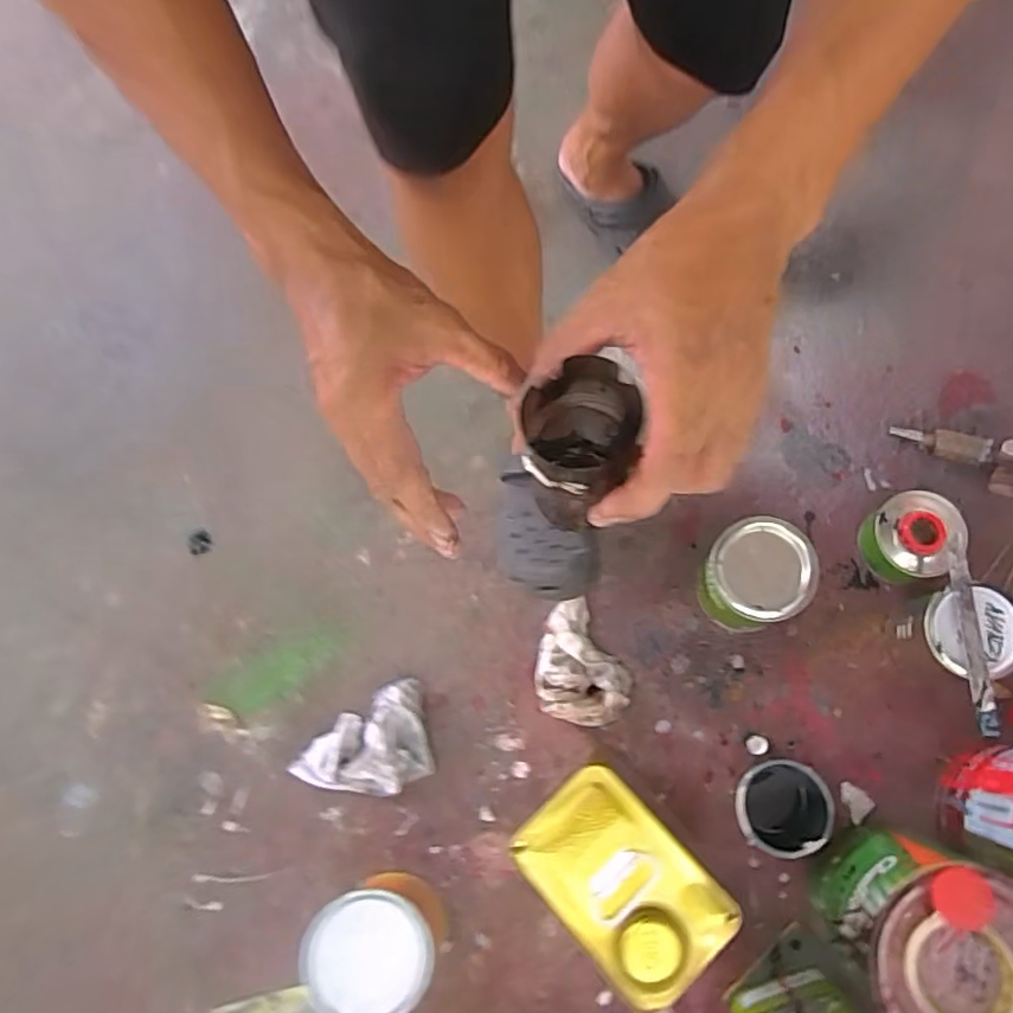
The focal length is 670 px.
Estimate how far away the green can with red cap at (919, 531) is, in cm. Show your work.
Edges: (857, 538), (968, 538)
Physical size ≈ 13.1 cm
Size in the image = 968 − 857 = 111 px
Distance = focal length × physical size ÷ size in the image = 670 × 13.1 ÷ 111 = 79.1 cm
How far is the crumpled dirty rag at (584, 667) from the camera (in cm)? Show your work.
Edges: (583, 597), (583, 728)
Physical size ≈ 15.4 cm
Size in the image = 728 − 597 = 131 px
Distance = focal length × physical size ÷ size in the image = 670 × 15.4 ÷ 131 = 78.8 cm
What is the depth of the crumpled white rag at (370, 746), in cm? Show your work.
Edges: (289, 773), (421, 689)
Physical size ≈ 18.3 cm
Size in the image = √((421 − 289)² + (773 − 689)²) = 156 px
Distance = focal length × physical size ÷ size in the image = 670 × 18.3 ÷ 156 = 78.6 cm
